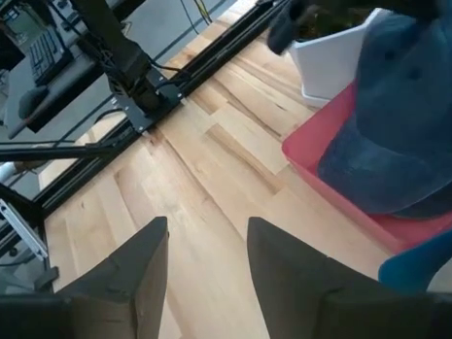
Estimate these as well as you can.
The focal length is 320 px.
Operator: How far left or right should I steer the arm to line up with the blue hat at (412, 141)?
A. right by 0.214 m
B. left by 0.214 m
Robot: A
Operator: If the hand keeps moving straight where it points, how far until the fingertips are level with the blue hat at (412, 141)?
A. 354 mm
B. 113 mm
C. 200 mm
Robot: C
